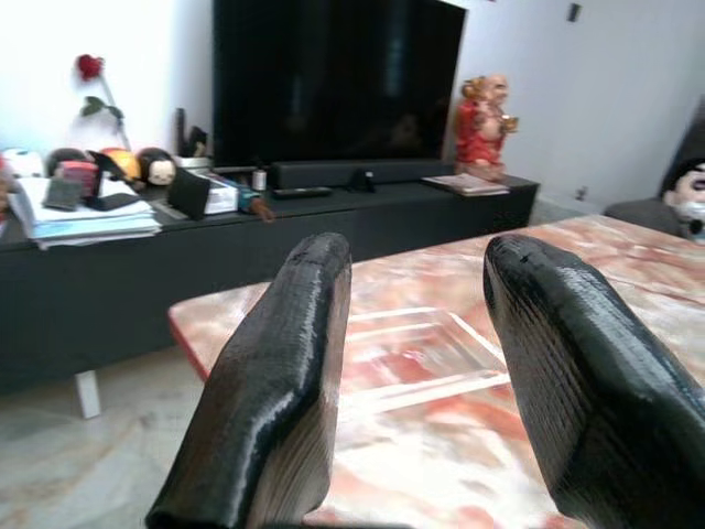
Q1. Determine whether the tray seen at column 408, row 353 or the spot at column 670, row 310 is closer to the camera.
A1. the tray seen at column 408, row 353

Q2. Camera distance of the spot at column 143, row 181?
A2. 118.4cm

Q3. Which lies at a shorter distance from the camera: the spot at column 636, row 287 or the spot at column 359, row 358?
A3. the spot at column 359, row 358

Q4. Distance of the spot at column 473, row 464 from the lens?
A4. 26.8cm

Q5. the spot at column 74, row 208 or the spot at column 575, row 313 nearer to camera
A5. the spot at column 575, row 313

